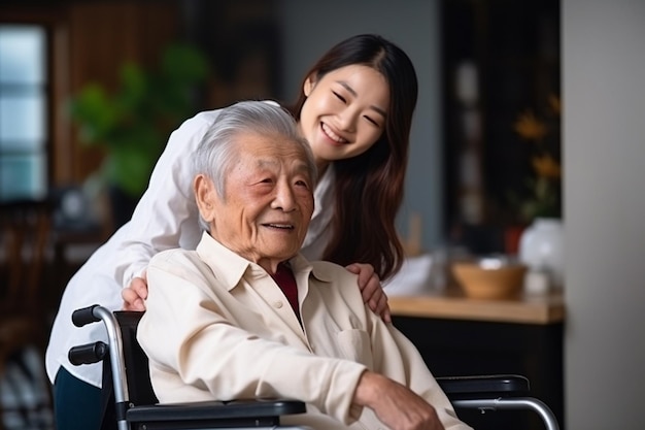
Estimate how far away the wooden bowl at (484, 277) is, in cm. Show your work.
Edge pixels: (451, 271), (526, 269)
Actual size ≈ 22.4 cm
Size in pixels = √((526 − 451)² + (271 − 269)²) = 75 px
Focal length ≈ 1820 px
Depth = focal length × actual size ÷ size in pixels = 1820 × 22.4 ÷ 75 = 543.6 cm
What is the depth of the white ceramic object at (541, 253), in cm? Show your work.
Edge pixels: (554, 218), (552, 288)
Actual size ≈ 22.5 cm
Size in pixels = √((554 − 552)² + (288 − 218)²) = 70 px
Depth = focal length × actual size ÷ size in pixels = 1820 × 22.5 ÷ 70 = 585.0 cm
